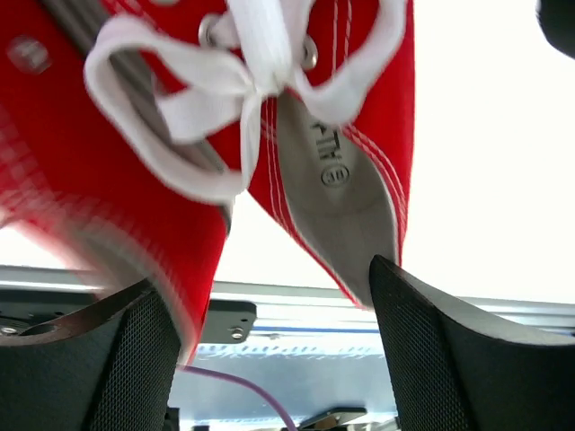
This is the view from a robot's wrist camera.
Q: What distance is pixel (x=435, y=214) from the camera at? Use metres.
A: Approximately 0.221 metres
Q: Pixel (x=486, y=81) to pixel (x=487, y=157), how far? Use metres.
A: Approximately 0.049 metres
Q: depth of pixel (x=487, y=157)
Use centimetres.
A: Approximately 18.6 centimetres
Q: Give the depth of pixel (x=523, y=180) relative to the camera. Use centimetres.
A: Approximately 20.4 centimetres
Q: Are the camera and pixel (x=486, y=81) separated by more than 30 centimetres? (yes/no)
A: No
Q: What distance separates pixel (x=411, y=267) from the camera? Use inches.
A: Approximately 10.7 inches
